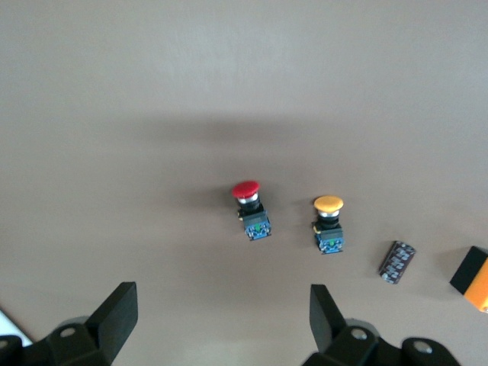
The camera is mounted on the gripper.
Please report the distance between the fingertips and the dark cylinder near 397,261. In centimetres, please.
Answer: About 37.4 cm.
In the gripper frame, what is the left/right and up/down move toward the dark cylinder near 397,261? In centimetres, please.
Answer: Right: 24.3 cm, down: 9.0 cm.
